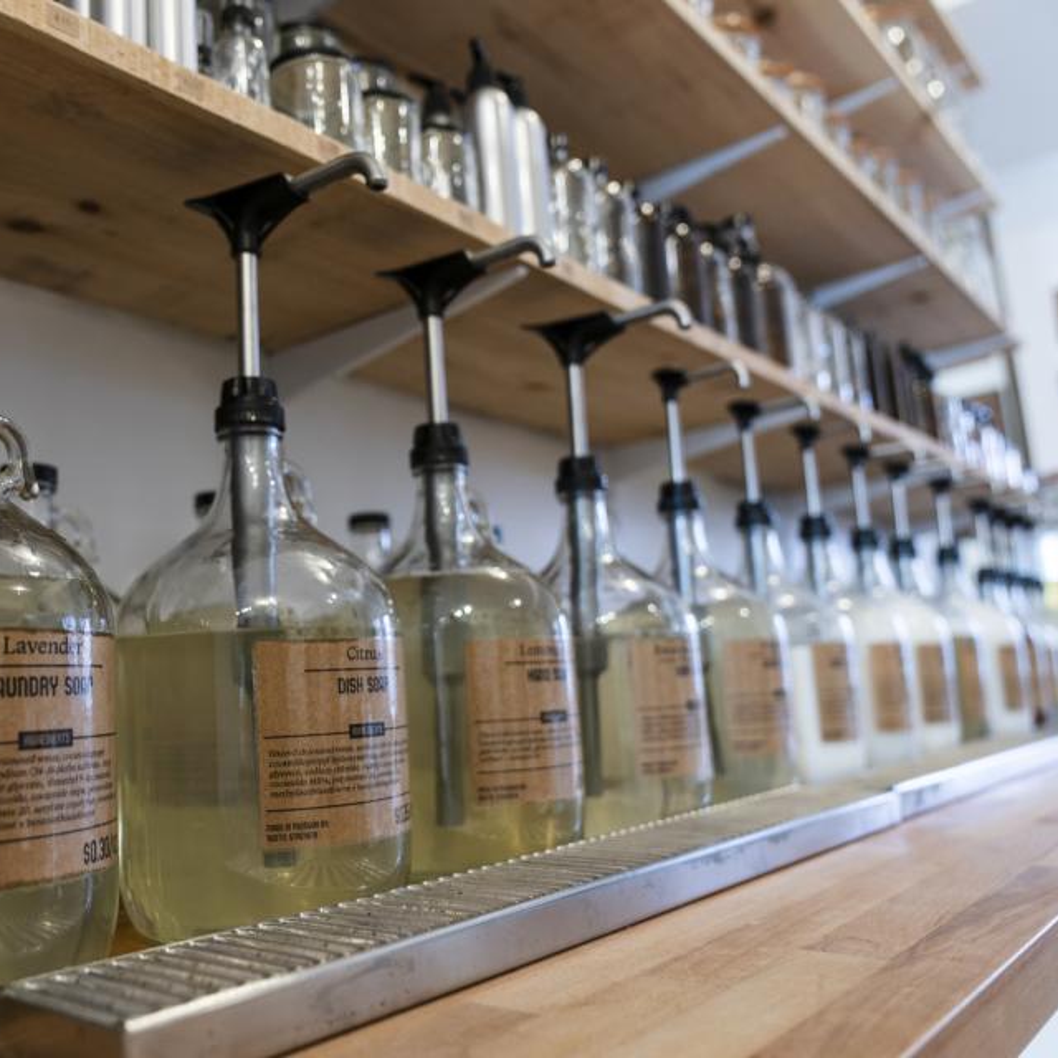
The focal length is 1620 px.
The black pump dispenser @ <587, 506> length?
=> 13.8 inches
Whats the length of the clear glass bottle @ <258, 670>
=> 15.5 inches
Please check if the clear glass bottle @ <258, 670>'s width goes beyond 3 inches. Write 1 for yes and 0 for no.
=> 1
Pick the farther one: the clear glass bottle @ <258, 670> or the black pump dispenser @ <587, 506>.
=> the black pump dispenser
